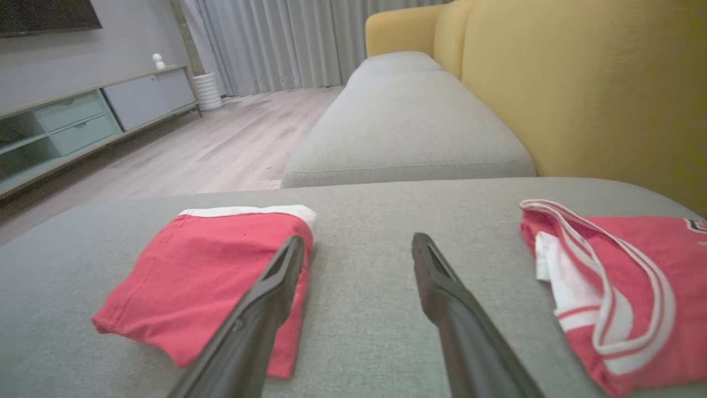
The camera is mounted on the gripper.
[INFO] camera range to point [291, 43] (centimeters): 322.8
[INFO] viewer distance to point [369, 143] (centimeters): 61.4
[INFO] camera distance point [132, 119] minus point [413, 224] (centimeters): 169.6
